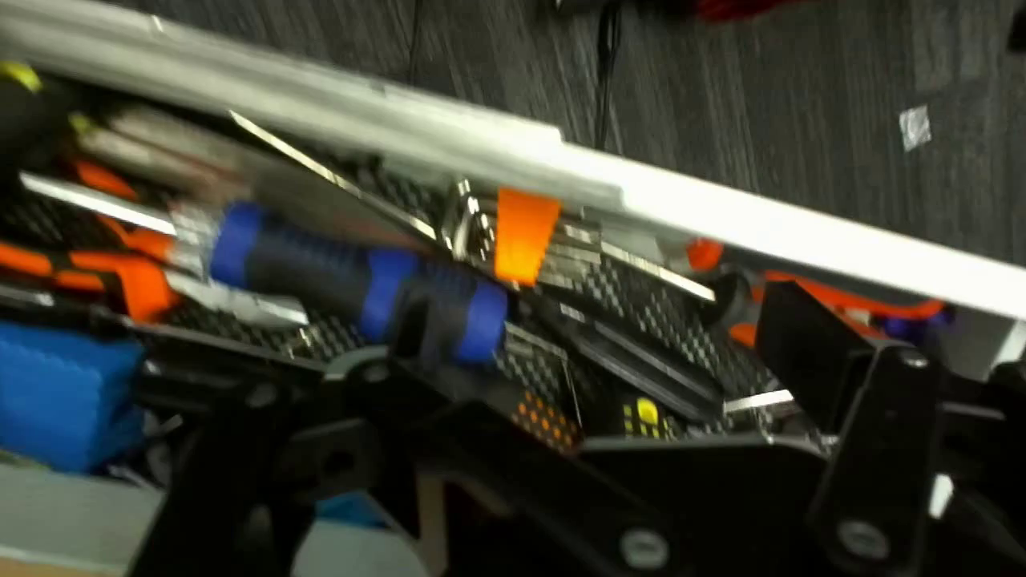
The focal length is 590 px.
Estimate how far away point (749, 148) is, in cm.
120.6
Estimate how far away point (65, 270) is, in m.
0.248
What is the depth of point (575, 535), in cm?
6.9
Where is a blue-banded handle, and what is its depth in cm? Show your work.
Location: (372, 285)
Endpoints: (216, 243), (503, 330)
Span in pixels = √((503 - 216)² + (330 - 243)²) = 300 px
Real span ≈ 12.0 cm
Distance = focal length · real span / span in pixels = 590 · 12.0 / 300 = 23.6 cm
